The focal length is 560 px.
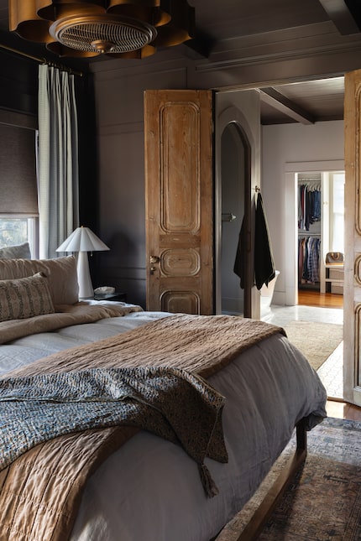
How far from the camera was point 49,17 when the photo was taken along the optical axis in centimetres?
222

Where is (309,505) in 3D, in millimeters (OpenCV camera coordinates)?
(617, 1125, 2664)

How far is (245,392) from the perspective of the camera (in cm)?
232

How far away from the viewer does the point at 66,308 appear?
3.43 m

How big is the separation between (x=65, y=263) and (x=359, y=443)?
2157 mm

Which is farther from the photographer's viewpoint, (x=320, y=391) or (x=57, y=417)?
(x=320, y=391)

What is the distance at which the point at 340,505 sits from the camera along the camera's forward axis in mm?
2658

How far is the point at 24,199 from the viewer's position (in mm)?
4621

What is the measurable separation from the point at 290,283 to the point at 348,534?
20.8ft

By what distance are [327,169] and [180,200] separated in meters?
4.26

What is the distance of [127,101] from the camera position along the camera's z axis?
5.03m

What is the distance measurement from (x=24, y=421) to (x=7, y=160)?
10.7ft

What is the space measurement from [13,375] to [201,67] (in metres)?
3.39

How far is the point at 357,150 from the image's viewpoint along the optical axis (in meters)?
3.89

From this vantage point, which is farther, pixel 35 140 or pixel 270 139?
pixel 270 139

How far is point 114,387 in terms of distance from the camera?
5.98 feet

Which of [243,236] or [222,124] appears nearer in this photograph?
[222,124]

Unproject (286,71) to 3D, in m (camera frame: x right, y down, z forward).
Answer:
(0.81, -1.52, 4.25)

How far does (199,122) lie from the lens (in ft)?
14.9

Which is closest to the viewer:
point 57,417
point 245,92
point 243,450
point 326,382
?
point 57,417

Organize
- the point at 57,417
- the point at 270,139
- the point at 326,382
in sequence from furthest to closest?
1. the point at 270,139
2. the point at 326,382
3. the point at 57,417

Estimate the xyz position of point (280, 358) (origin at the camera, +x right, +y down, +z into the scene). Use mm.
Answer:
(499, 438, 2768)

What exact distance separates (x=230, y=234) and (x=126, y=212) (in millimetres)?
1307
